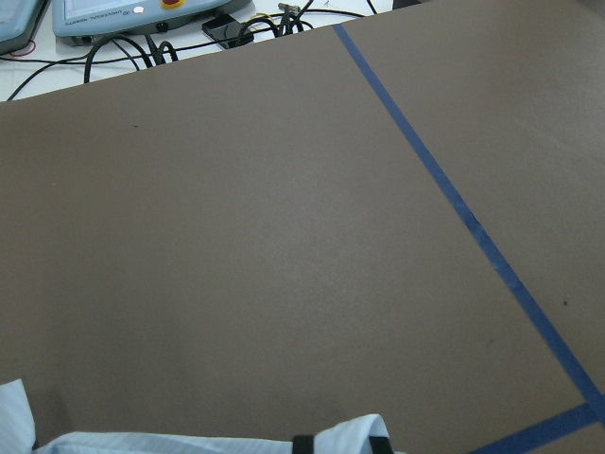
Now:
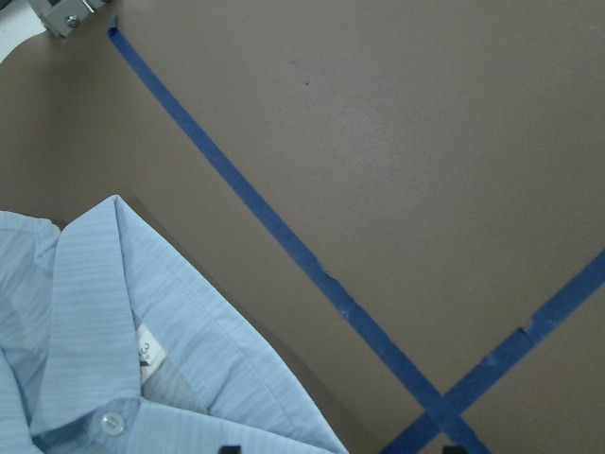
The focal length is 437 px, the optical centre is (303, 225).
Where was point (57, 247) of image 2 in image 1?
out of view
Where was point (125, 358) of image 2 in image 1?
out of view
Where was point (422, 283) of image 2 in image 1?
out of view
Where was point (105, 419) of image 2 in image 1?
out of view
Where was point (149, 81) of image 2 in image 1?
out of view
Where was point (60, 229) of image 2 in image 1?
out of view
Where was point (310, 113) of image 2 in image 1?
out of view
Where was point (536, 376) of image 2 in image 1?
out of view
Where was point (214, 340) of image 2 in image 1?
out of view
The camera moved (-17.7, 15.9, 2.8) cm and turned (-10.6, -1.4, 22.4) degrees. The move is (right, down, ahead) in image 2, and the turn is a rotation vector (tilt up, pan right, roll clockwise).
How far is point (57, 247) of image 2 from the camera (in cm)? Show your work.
In image 1: out of view, so can't triangulate
Depth ≈ 27.4 cm
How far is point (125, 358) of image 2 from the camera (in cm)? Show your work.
In image 1: out of view, so can't triangulate
Depth ≈ 24.1 cm
